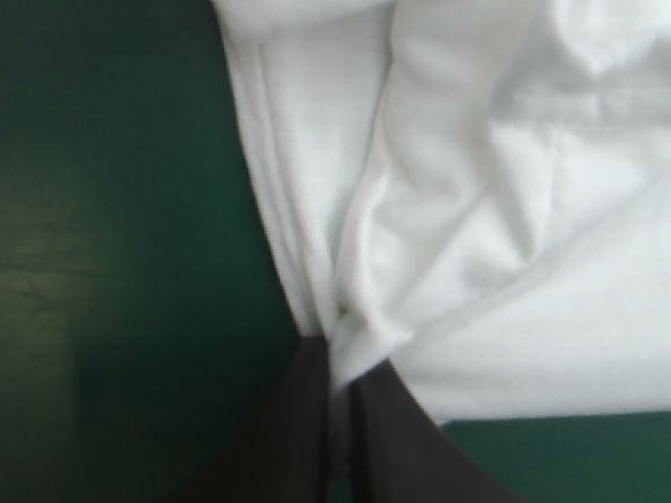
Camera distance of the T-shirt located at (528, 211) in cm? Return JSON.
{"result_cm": 11.0}
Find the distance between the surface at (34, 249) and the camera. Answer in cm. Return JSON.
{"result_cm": 10.6}
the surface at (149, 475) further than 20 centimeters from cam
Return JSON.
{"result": false}
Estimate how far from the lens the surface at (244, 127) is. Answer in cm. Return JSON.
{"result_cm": 10.4}
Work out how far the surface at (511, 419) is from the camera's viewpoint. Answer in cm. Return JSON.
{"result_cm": 11.8}
